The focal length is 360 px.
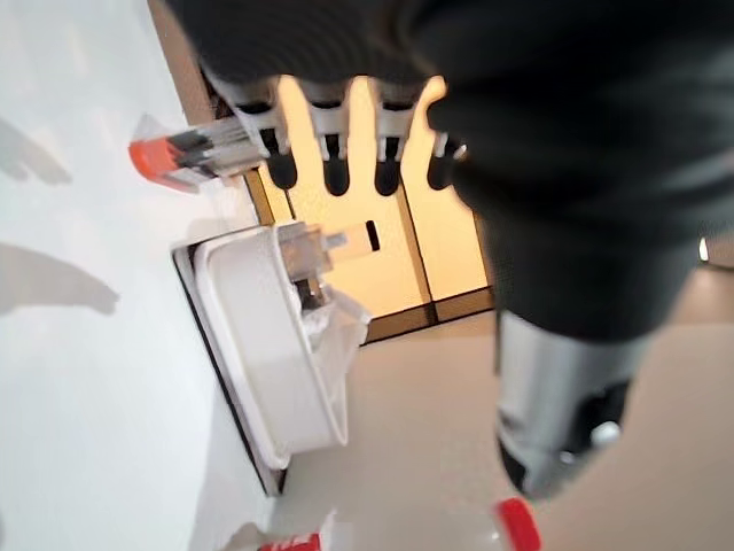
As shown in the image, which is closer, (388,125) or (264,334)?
(388,125)

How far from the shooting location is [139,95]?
360mm

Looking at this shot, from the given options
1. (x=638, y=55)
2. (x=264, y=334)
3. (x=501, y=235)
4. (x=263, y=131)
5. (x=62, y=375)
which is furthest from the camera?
(x=264, y=334)

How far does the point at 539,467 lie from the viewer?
0.08m

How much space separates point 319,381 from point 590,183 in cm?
35.2

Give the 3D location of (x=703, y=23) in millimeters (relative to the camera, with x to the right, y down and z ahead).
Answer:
(36, -29, 38)

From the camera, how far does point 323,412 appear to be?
0.38m

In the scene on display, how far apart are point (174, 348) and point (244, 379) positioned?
0.08 metres

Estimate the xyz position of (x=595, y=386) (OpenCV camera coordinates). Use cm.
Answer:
(4.1, 1.7, 6.8)

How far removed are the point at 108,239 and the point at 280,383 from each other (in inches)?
7.76

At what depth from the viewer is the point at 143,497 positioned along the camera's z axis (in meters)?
0.21

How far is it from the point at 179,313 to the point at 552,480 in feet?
1.05

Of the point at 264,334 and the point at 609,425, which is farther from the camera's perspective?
the point at 264,334

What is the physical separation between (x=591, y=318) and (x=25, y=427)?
0.21 meters

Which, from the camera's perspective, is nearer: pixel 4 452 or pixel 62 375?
pixel 4 452

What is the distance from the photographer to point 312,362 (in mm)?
369

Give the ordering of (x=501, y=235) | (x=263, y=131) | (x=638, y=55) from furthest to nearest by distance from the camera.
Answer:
1. (x=263, y=131)
2. (x=501, y=235)
3. (x=638, y=55)

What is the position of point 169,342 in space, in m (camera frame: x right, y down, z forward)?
(-0.167, 0.038, 0.294)

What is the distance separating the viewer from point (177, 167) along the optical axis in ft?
1.12

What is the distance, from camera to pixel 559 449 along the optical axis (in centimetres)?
7.7

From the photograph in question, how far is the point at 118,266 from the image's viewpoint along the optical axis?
25.5cm

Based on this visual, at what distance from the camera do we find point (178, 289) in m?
0.33

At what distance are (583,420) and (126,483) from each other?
0.24 meters
